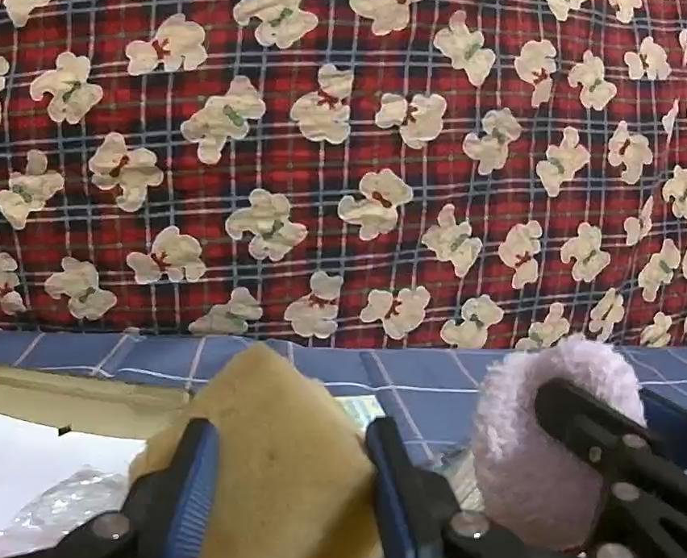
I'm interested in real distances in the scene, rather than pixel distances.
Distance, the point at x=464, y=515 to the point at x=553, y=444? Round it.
8 cm
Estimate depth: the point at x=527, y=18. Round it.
47 cm
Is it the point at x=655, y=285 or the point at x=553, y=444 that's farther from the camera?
The point at x=655, y=285
